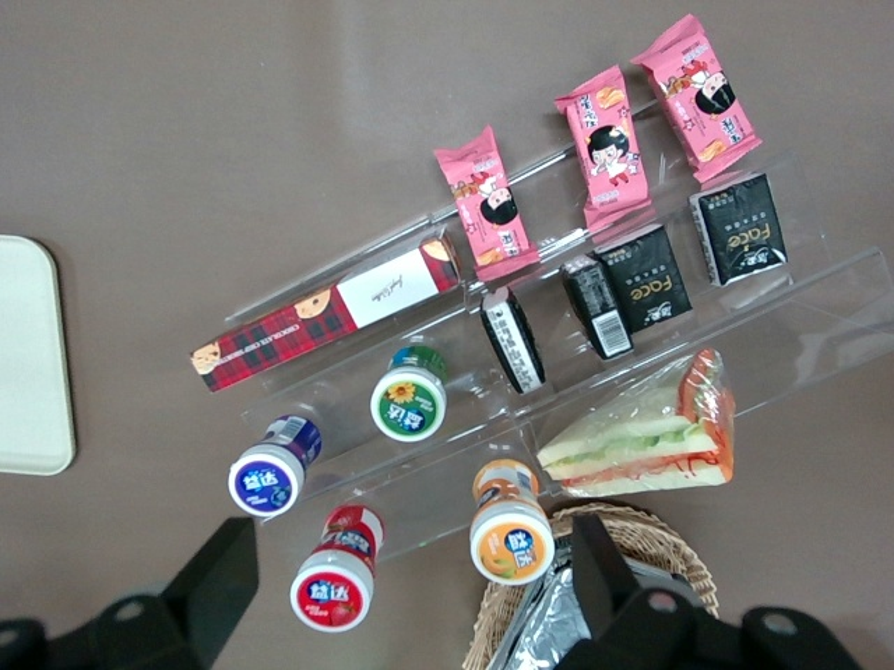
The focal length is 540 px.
Query: Does the sandwich measure narrower than 4 centimetres? Answer yes or no.
Result: no
Query: Tell me whether the cream-beige tray at pixel (28, 356) is left or right of the sandwich in the image.
Result: left
Query: If a person carried the cream-beige tray at pixel (28, 356) to the sandwich, would they be moving it farther from the camera or closer to the camera?
Result: closer
